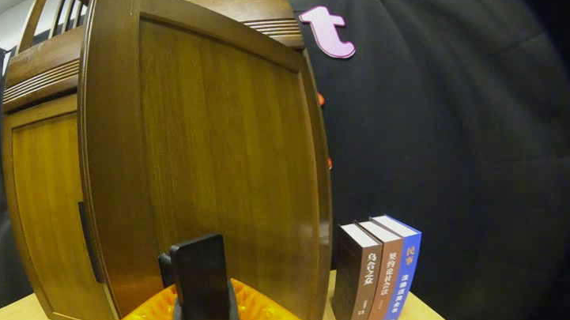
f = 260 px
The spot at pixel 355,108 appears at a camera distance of 89.8cm.
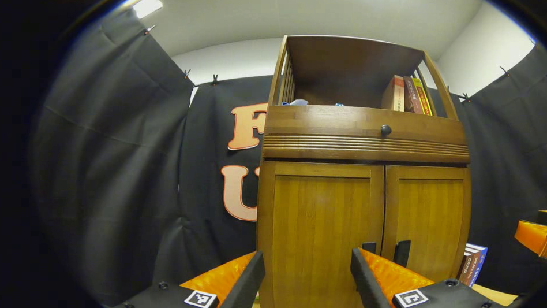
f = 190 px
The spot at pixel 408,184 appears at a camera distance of 31.4cm.
